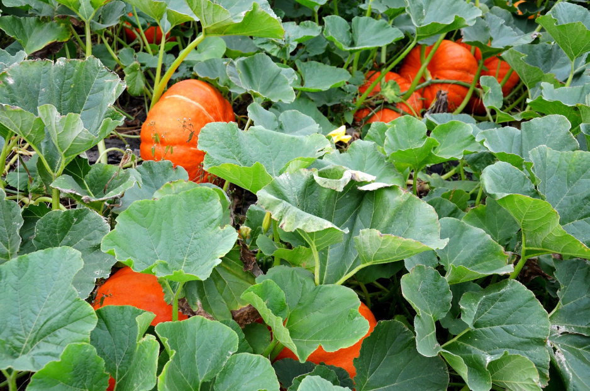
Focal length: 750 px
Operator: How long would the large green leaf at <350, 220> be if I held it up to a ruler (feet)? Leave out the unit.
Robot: 1.3
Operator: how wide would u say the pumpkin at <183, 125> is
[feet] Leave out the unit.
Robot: 0.9
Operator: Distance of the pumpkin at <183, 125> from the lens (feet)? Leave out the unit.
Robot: 7.3
